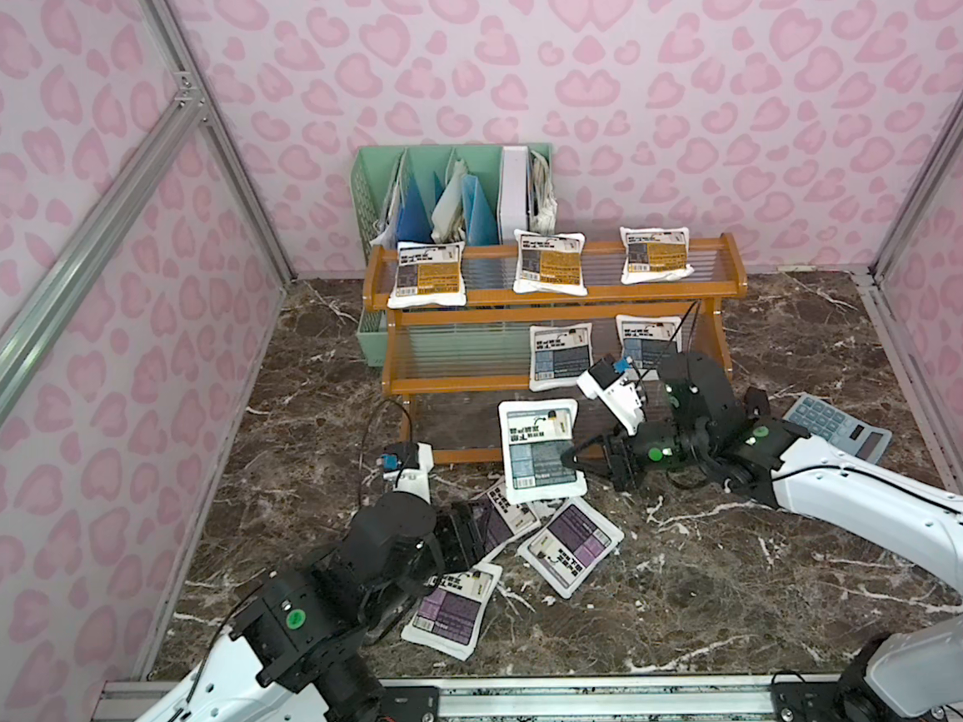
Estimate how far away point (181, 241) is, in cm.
95.6
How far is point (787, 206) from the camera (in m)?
1.17
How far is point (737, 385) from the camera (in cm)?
106.6
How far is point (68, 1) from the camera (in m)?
0.73
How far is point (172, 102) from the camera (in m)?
0.92
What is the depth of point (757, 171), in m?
1.10
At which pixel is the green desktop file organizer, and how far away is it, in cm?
(473, 195), 99.1 cm
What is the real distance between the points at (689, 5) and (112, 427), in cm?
97.2
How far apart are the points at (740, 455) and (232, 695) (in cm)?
47.8
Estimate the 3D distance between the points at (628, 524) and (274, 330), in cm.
73.6
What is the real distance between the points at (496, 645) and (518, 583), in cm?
8.3
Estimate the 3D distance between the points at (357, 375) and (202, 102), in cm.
49.1
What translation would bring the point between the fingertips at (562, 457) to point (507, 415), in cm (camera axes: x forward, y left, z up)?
1.0, 6.9, 5.0
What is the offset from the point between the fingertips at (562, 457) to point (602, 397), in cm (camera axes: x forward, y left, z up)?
-5.1, -4.5, 8.0
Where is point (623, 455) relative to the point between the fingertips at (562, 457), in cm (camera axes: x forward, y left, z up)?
-8.1, -6.6, 2.0
